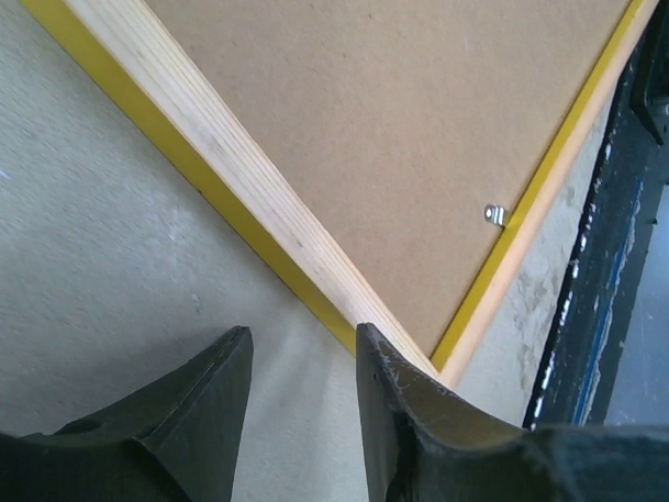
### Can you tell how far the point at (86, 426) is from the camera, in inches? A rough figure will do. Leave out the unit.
3

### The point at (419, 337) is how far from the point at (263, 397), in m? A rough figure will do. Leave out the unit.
0.08

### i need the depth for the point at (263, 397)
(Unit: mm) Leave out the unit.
159

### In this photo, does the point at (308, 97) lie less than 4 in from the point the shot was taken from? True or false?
false

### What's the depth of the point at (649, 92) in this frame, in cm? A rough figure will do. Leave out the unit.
34

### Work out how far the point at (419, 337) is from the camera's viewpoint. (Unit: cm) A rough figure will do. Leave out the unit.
21

